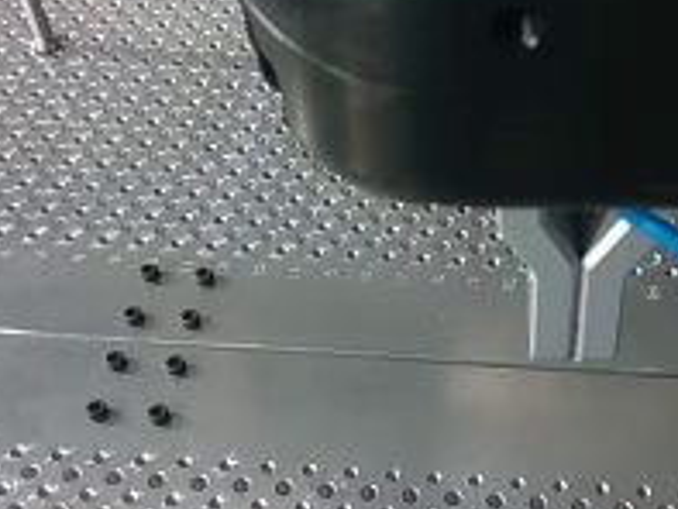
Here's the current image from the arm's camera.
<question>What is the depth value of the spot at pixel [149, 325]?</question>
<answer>around 57.4cm</answer>
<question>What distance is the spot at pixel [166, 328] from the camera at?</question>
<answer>around 57.2cm</answer>
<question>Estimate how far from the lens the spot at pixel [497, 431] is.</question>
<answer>around 50.7cm</answer>
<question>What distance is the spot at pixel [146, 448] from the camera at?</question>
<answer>around 52.2cm</answer>
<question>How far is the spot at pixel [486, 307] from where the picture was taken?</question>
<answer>around 56.0cm</answer>
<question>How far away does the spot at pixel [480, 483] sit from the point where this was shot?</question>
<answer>around 49.2cm</answer>
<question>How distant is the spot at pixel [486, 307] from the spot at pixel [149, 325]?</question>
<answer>around 17.9cm</answer>
